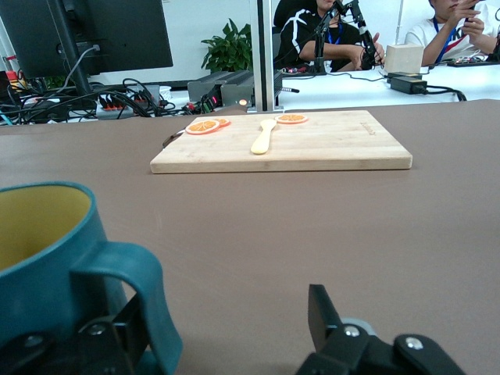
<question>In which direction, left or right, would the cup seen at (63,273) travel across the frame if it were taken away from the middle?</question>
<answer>Left.</answer>
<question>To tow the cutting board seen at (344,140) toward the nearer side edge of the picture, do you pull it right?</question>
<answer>Yes.</answer>
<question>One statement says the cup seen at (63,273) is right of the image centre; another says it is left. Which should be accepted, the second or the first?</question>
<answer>The second.</answer>
